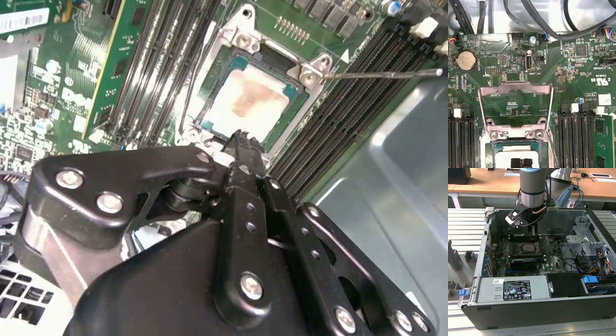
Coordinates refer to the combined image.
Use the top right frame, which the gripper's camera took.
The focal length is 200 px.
the depth at the round coin battery at (466, 61)? ~198 millimetres
Find the depth of the surface at (517, 44). ~211 millimetres
What's the camera depth reading for the surface at (549, 64)? ~212 millimetres
Is the surface at (614, 8) less than 400 millimetres away from where the picture was taken? yes
Along the viewing direction, how far away is the surface at (604, 72)? ~217 millimetres
